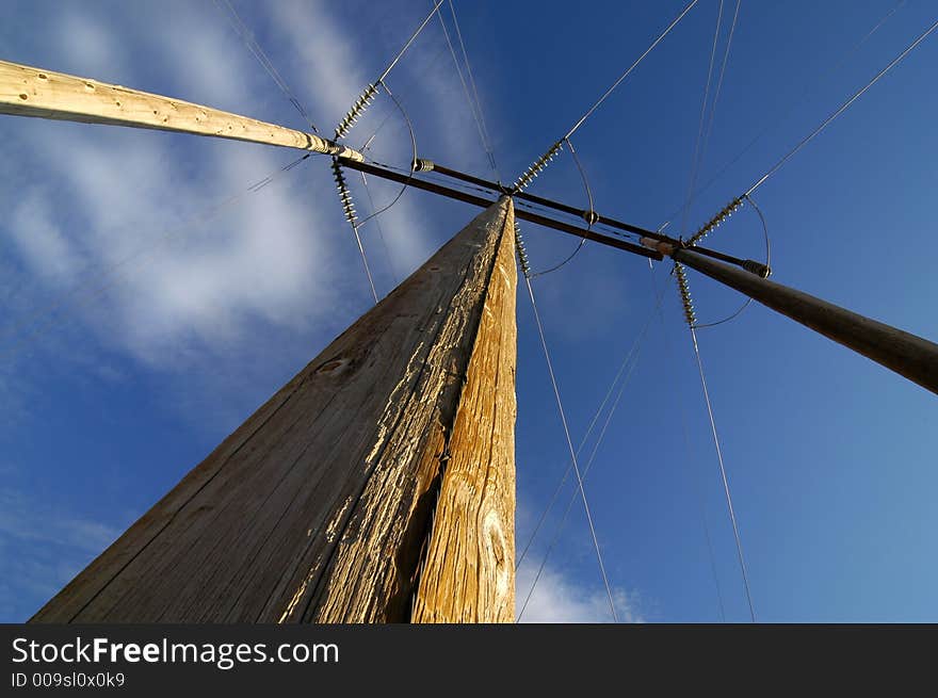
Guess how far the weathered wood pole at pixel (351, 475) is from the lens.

It's 530 mm away.

